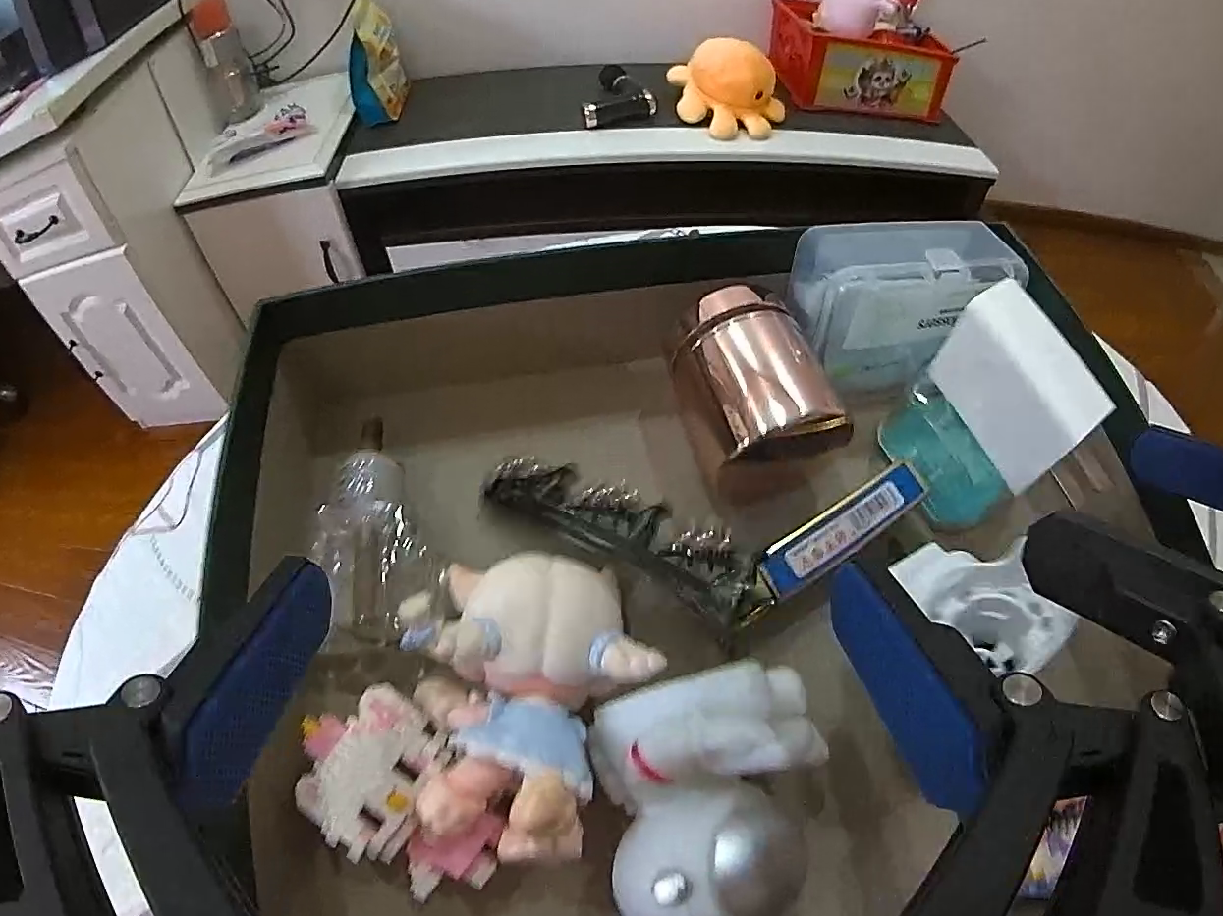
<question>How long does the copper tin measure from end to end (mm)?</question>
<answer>57 millimeters</answer>
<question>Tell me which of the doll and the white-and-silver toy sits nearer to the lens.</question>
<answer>The white-and-silver toy</answer>
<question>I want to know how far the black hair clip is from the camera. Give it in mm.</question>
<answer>161 millimeters</answer>
